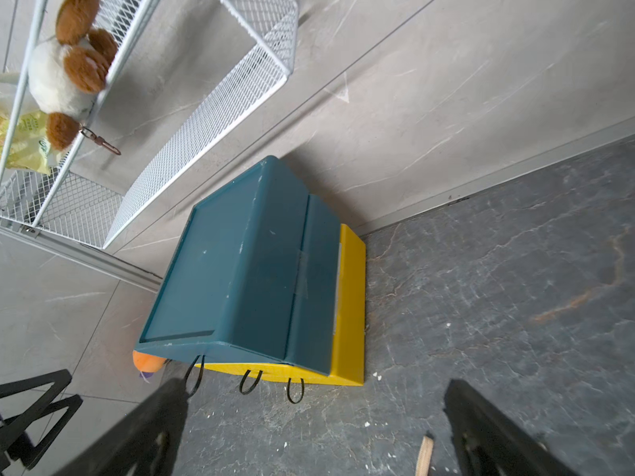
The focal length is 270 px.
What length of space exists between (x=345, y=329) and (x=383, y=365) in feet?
0.226

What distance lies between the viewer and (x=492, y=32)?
24.5cm

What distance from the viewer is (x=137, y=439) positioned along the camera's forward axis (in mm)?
69

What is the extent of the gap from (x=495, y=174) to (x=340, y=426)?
38.5 centimetres

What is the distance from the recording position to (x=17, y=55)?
312 mm

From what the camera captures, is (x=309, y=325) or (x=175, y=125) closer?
(x=309, y=325)

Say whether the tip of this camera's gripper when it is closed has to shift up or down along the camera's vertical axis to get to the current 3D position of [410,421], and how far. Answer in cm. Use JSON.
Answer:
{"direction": "down", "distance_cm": 14.3}

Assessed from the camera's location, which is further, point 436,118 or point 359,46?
point 436,118

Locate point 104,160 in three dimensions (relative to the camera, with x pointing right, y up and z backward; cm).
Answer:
(-35.4, 12.1, -44.8)

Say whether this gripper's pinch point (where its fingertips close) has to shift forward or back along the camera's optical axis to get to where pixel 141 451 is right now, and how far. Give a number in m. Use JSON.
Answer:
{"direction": "back", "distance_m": 0.025}

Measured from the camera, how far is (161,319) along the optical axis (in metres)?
0.314

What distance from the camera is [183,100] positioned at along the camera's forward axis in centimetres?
35.4

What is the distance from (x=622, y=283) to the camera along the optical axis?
0.245 meters

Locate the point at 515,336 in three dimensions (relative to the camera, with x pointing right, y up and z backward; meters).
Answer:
(0.208, -0.096, -0.277)

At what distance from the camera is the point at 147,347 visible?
0.298 meters

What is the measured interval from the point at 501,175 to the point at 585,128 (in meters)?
0.091

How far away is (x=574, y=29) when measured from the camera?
0.776 ft

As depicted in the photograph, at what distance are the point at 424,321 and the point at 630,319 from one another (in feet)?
0.590

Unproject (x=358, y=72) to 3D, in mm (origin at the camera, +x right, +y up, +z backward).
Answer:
(45, 166, -287)

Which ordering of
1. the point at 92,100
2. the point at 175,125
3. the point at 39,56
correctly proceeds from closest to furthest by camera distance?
the point at 39,56, the point at 92,100, the point at 175,125

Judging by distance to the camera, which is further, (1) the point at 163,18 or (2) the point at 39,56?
(1) the point at 163,18

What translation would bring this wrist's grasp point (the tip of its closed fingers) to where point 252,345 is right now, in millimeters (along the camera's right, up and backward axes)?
(-58, -36, -137)

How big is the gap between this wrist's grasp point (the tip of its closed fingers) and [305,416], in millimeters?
349

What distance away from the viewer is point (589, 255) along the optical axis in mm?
269

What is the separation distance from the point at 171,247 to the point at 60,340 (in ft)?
1.034

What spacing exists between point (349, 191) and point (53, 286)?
73.8 centimetres

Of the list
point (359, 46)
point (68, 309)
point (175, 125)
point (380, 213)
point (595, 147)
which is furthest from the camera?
point (68, 309)
